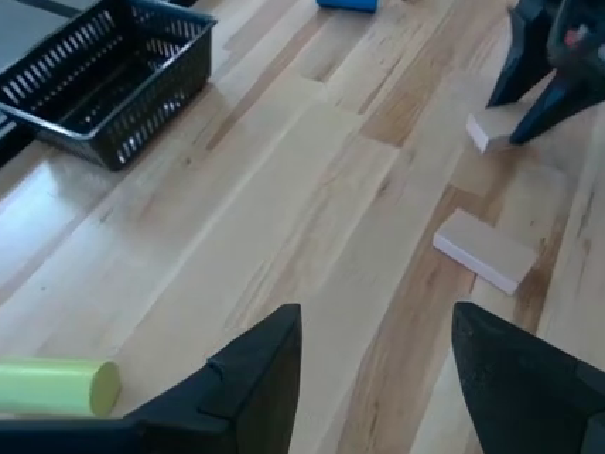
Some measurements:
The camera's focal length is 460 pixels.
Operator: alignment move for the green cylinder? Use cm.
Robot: left by 16.5 cm / down by 9.6 cm
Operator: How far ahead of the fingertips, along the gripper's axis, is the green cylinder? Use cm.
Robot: 10.3 cm
